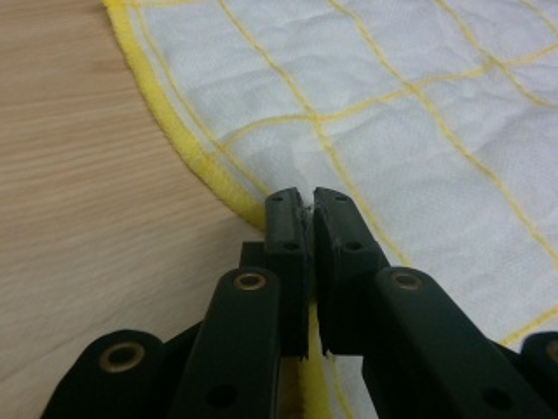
Q1. Give the pixel coordinates of the cloth. Not visible? Then just say 'null'.
A1. <466, 131>

Q2. Please report the distance between the lens and the spot at <377, 74>. (in mm) Digits only.
A2. 158

Q3. Give the depth of the spot at <142, 320> relative to the camera. (in mm) Digits only.
A3. 97

